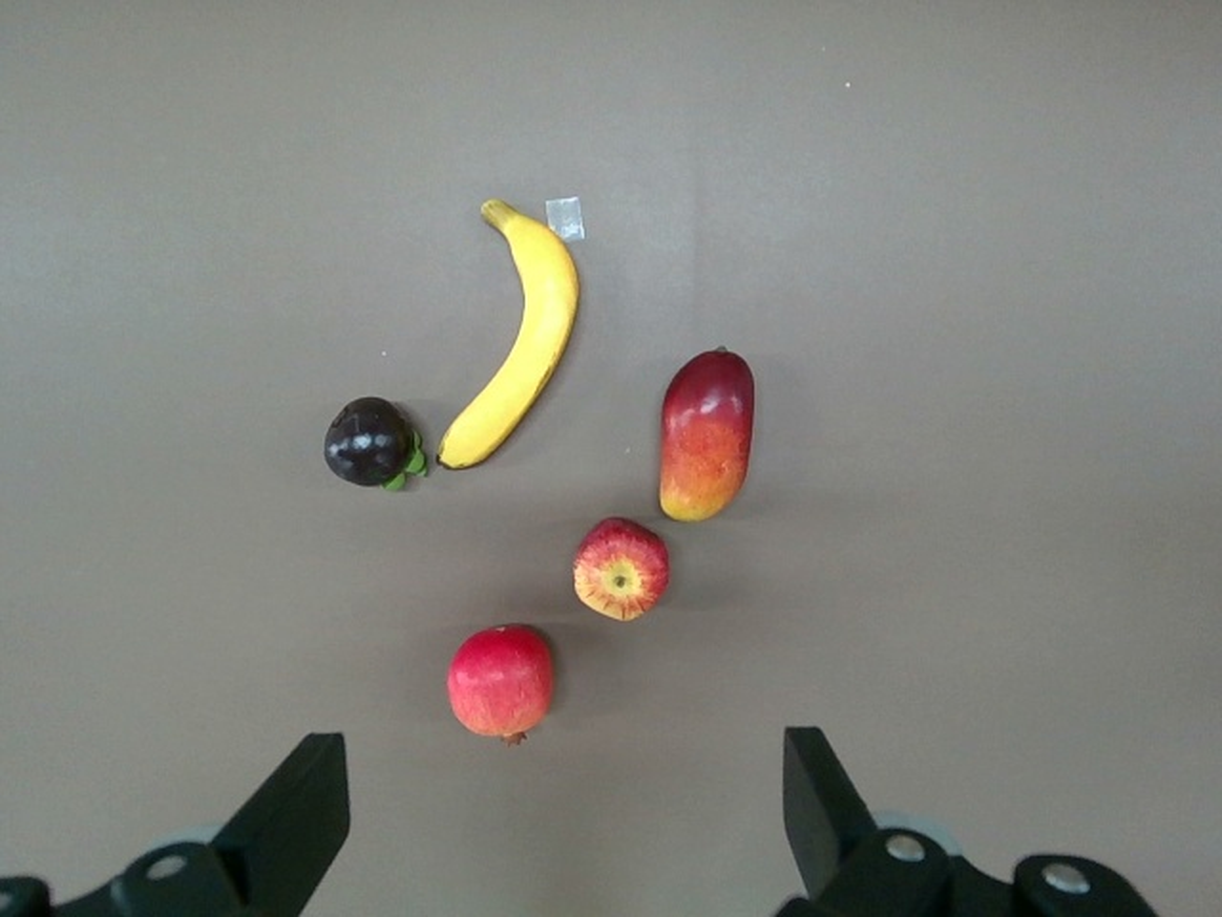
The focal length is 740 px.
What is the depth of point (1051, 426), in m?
0.543
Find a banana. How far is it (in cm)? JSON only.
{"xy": [499, 409], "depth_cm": 51.5}
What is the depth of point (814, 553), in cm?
56.3
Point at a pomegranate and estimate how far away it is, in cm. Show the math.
Position in the image: (499, 682)
Edges: (500, 627), (500, 738)
Size in the image = 738 - 627 = 111 px
Actual size ~ 7.8 cm
Depth = focal length * actual size / size in the image = 740 * 7.8 / 111 = 52.0 cm
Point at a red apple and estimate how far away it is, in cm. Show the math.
Position in the image: (621, 564)
Edges: (600, 610), (642, 525)
Size in the image = sqrt((642 - 600)**2 + (610 - 525)**2) = 95 px
Actual size ~ 6.6 cm
Depth = focal length * actual size / size in the image = 740 * 6.6 / 95 = 51.4 cm
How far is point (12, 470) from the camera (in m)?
0.565
